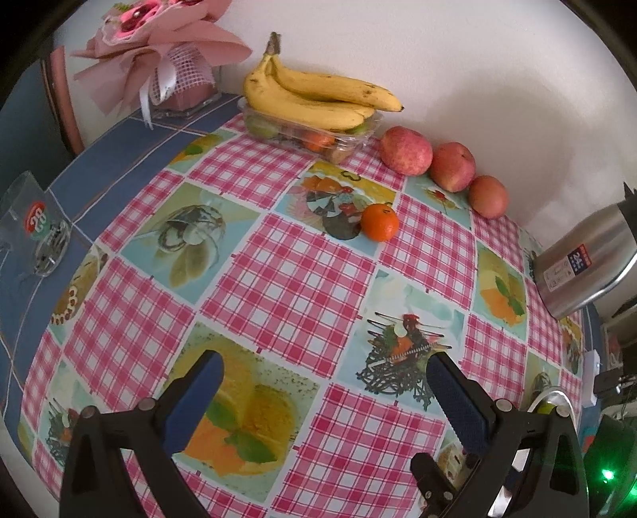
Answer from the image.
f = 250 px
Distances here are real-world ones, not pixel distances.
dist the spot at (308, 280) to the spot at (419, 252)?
12.7 centimeters.
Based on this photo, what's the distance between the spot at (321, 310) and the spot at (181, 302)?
12.1 centimeters.
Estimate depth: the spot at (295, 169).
27.3 centimeters.
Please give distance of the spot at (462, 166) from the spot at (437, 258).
15.7 centimeters.
